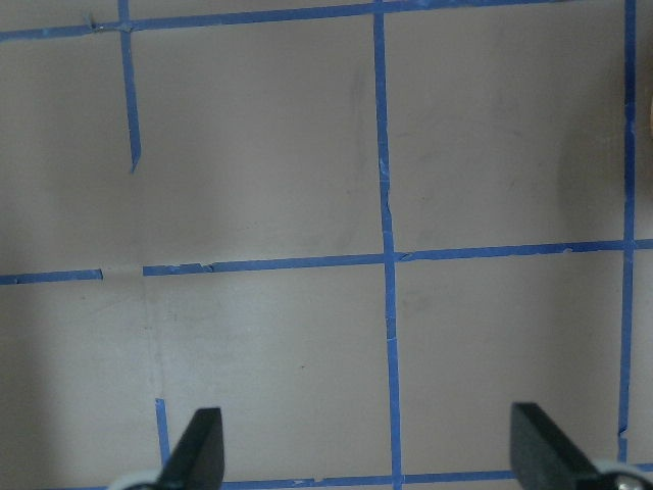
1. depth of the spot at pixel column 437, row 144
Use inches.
Roughly 18.1 inches.
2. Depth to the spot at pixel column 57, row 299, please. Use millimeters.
The spot at pixel column 57, row 299 sits about 487 millimeters away.
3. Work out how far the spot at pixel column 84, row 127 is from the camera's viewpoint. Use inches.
I'd estimate 18.3 inches.
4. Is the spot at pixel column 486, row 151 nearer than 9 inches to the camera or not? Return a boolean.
False
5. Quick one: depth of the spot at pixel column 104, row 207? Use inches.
18.7 inches.
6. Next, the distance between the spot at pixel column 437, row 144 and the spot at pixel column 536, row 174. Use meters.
Straight line: 0.101 meters.
